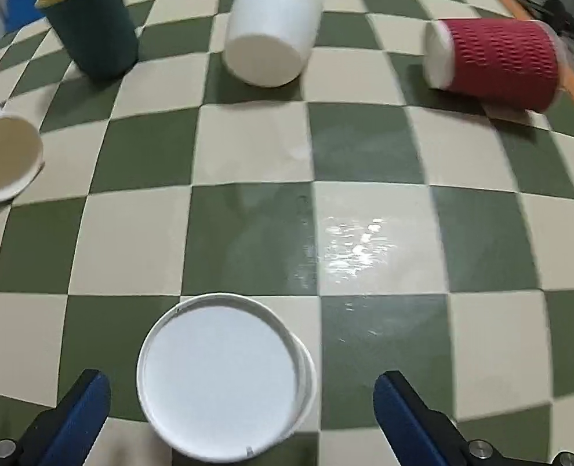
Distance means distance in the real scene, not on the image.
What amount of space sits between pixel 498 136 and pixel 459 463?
0.260 metres

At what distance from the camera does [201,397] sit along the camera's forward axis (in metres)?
0.123

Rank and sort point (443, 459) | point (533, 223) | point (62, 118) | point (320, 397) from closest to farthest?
point (443, 459), point (320, 397), point (533, 223), point (62, 118)

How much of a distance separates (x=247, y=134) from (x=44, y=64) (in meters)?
0.280

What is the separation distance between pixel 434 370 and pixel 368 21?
1.031ft

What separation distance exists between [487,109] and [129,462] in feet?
1.193

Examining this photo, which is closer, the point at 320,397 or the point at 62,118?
the point at 320,397

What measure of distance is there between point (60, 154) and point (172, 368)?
21.5cm

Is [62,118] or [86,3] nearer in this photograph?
[86,3]

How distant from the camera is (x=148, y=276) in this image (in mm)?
199

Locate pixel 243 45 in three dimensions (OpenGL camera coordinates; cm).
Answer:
(-2.5, 13.1, -22.2)

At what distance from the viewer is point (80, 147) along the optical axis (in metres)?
0.244

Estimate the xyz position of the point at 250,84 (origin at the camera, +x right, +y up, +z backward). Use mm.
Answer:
(-25, 117, -263)

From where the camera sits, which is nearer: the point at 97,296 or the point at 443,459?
the point at 443,459

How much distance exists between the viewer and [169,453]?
157 mm

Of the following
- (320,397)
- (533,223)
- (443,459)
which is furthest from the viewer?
(533,223)

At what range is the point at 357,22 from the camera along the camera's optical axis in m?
0.306

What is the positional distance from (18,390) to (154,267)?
0.127 meters

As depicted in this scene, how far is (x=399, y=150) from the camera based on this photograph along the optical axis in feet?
0.774

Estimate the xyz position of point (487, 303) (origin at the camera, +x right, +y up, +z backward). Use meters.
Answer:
(0.124, -0.039, -0.191)

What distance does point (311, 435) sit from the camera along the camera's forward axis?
0.534 feet

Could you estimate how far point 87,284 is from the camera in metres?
0.197

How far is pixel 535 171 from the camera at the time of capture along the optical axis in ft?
0.763
